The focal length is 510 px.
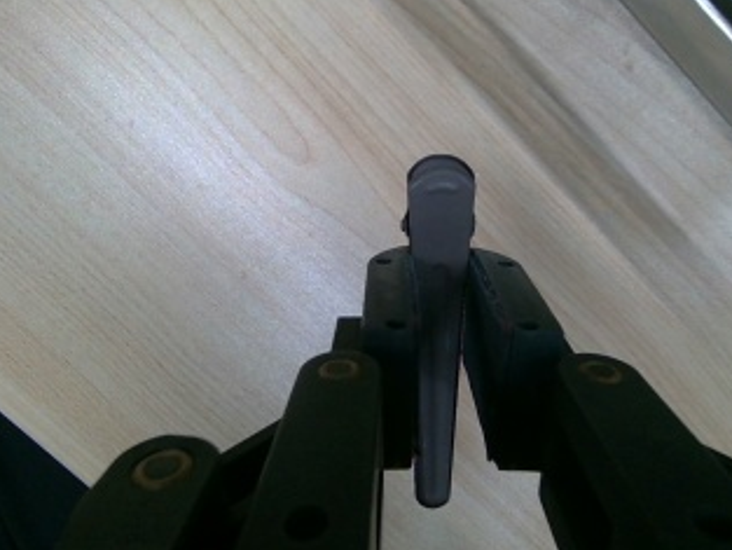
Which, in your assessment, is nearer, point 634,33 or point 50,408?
point 634,33

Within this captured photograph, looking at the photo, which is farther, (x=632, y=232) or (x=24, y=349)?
(x=24, y=349)

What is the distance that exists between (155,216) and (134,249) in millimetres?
13

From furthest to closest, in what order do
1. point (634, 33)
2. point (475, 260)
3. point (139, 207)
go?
point (139, 207) > point (634, 33) > point (475, 260)

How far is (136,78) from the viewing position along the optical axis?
15.2cm

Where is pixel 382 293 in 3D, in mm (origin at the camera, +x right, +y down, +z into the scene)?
(3, 3, 85)

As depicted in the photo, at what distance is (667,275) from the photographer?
0.142 meters

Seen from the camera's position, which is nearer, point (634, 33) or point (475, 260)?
point (475, 260)

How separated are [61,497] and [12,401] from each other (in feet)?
0.284

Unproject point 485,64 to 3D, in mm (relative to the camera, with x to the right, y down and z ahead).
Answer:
(33, -58, 139)

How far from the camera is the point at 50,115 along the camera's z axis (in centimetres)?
15.7

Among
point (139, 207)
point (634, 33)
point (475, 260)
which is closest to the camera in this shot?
point (475, 260)

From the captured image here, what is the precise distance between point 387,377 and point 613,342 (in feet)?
0.331

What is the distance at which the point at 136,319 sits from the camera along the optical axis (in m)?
0.166

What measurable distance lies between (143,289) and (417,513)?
4.49 inches

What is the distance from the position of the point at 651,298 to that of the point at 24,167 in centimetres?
19.3

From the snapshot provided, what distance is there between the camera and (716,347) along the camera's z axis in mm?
144

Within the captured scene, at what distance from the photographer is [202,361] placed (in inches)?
6.50

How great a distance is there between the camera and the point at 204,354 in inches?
6.48

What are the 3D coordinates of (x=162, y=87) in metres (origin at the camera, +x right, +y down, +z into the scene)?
(-0.059, -0.055, 0.151)

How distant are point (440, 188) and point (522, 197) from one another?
6.9 centimetres

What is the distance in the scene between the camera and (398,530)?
0.169m

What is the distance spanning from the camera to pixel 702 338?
0.473 ft
